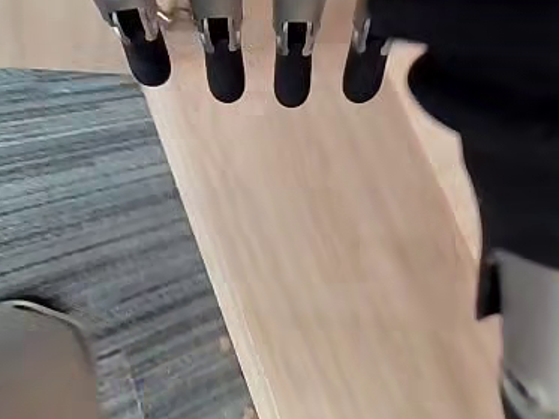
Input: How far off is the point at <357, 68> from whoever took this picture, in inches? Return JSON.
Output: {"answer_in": 5}
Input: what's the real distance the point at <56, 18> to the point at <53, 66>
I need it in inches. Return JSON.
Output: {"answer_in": 3}
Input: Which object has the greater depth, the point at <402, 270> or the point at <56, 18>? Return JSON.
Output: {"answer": "point at <402, 270>"}
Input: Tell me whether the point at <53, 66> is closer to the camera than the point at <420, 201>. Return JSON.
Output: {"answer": true}
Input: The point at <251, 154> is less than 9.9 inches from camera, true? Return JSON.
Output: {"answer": false}
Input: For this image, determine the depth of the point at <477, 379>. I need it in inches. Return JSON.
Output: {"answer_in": 24}
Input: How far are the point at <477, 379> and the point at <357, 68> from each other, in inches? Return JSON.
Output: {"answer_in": 23}
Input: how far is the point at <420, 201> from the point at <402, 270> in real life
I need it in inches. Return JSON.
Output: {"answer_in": 4}
